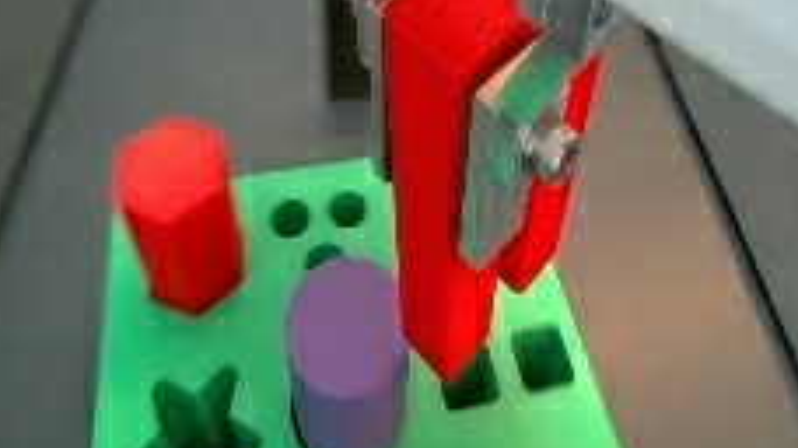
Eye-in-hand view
### Not the length, the width: how wide is the red block at x=173, y=180? Use a full sentence.
The estimated width of the red block at x=173, y=180 is 4.3 centimetres.

### depth of the red block at x=173, y=180
Use a full sentence.
From the viewpoint of this photo, the red block at x=173, y=180 is 24.1 centimetres away.

